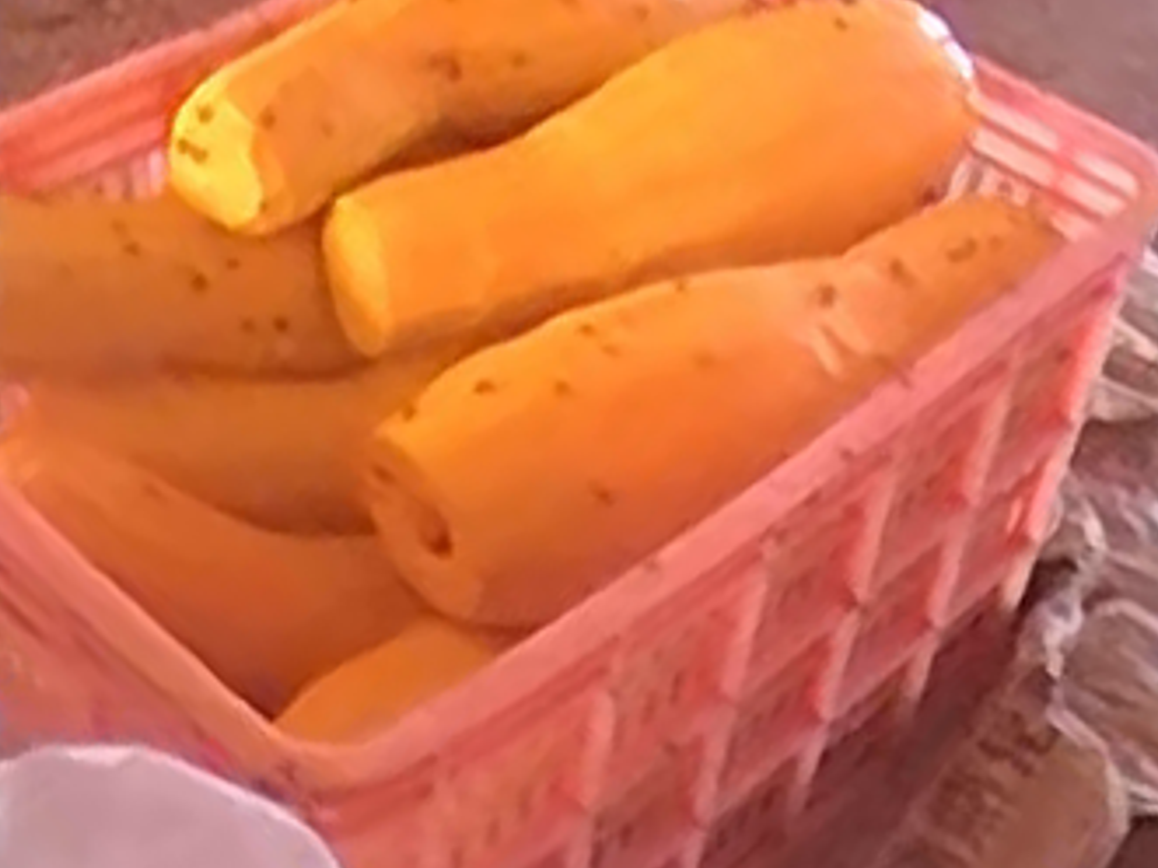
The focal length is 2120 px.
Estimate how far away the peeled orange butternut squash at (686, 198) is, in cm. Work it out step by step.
Edges: (319, 250), (975, 86)
Real size ~ 27.8 cm
Size in the image = sqrt((975 - 319)**2 + (250 - 86)**2) = 676 px
Distance from the camera = focal length * real size / size in the image = 2120 * 27.8 / 676 = 87.2 cm
